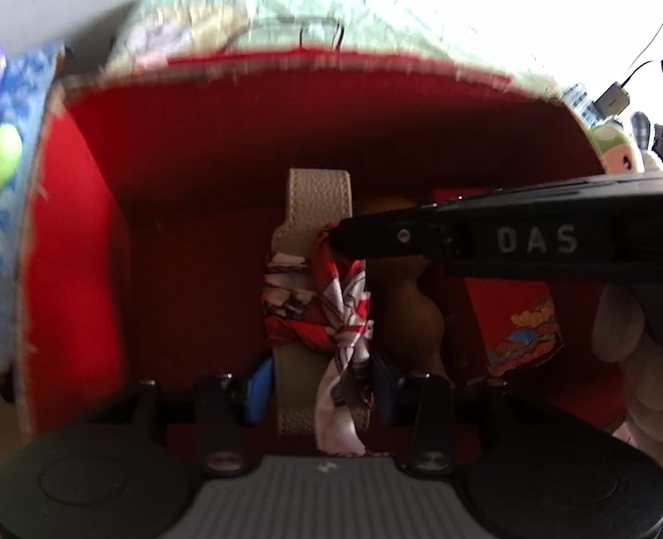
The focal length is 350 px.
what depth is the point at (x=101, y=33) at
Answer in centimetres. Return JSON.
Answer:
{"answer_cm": 34.5}
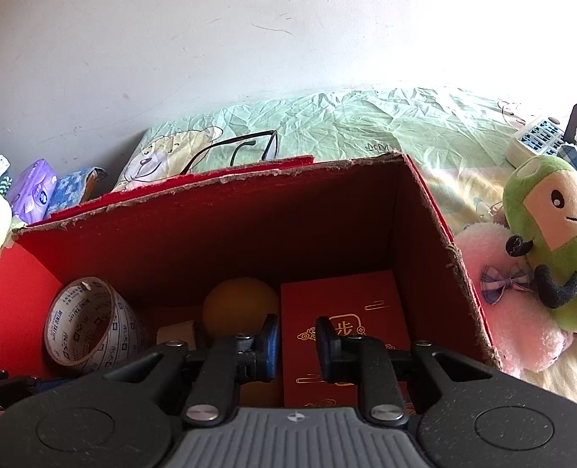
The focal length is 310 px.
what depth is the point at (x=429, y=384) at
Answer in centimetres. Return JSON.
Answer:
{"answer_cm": 6.6}
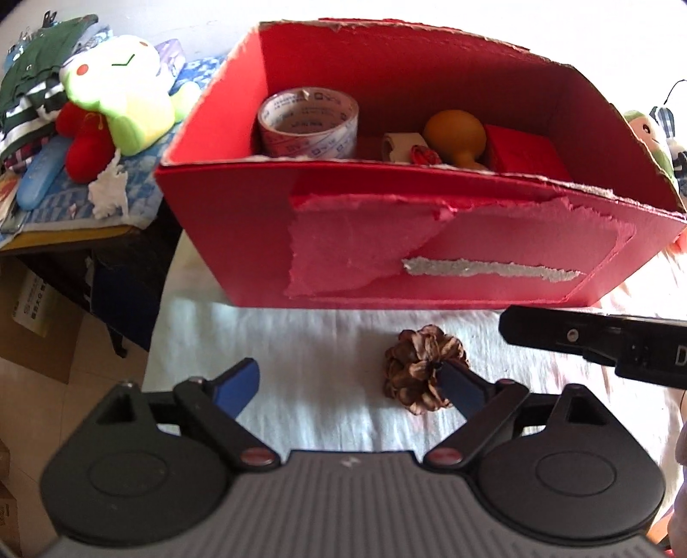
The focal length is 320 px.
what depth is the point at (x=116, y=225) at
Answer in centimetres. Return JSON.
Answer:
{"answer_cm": 25.9}
